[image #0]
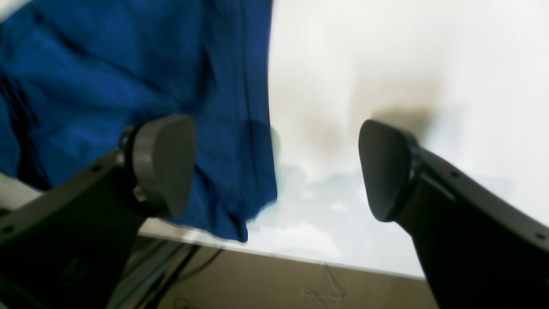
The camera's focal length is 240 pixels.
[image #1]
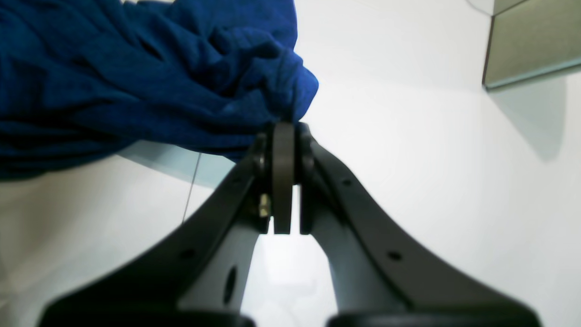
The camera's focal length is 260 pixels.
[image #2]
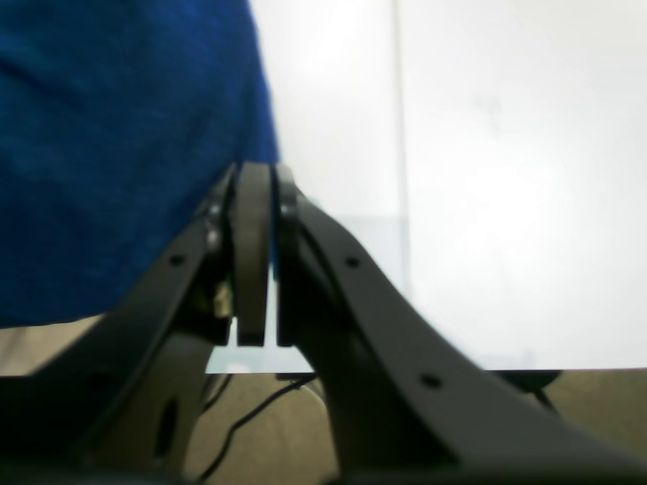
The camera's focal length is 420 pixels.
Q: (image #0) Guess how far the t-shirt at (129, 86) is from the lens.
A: I'd estimate 18.6 cm.
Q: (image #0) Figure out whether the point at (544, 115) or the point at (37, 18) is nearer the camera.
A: the point at (544, 115)
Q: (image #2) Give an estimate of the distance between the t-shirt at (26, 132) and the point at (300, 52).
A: I'd say 13.9 cm.
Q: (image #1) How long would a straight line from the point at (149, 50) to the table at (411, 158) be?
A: About 28.7 cm.
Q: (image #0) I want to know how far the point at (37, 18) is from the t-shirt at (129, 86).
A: Around 10.8 cm, point to point.
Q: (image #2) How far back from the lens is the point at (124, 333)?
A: It's 6.1 cm away.
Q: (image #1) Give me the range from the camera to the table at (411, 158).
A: I'd estimate 31.1 cm.
